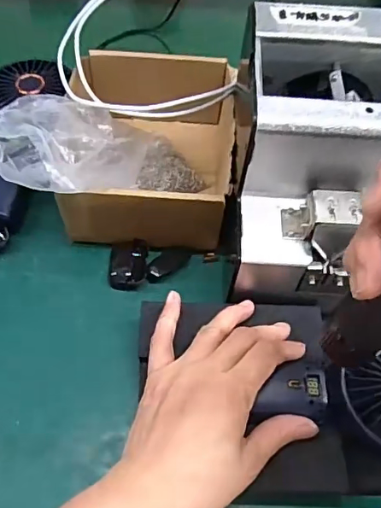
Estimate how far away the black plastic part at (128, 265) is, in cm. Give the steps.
Opposite edges: (128, 241), (128, 291)
Physical size: about 4.2 cm
Size in the image = 291 - 241 = 50 px
Focal length: about 480 px
Depth = focal length * physical size / size in the image = 480 * 4.2 / 50 = 40.3 cm
